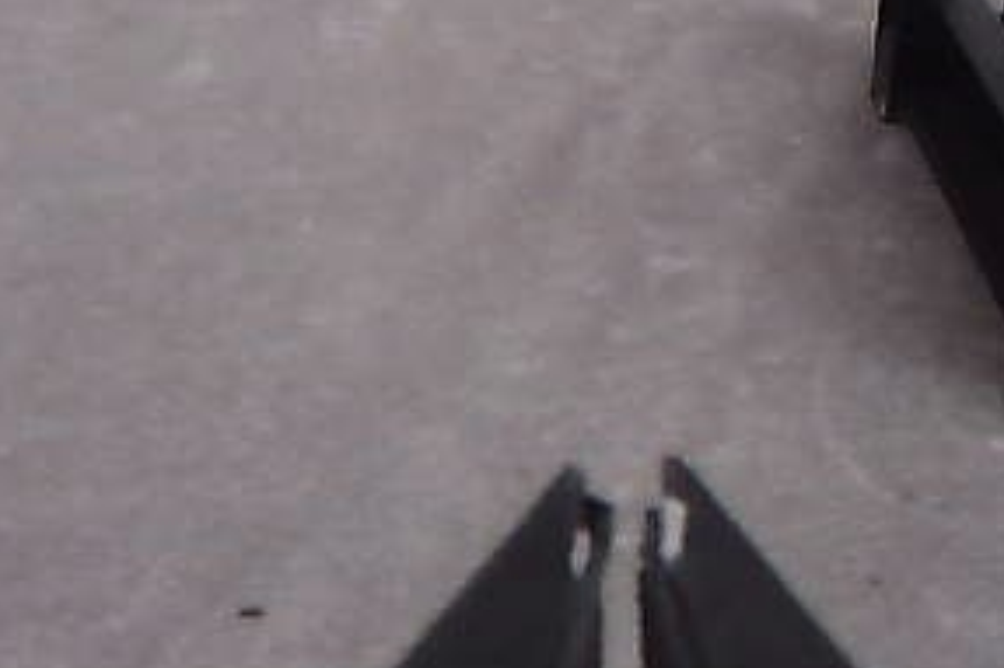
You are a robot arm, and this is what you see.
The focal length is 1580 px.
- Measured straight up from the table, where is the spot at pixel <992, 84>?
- roughly 1.6 inches
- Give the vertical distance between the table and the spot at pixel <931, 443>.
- roughly 0.0 inches
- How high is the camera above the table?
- roughly 8.1 inches
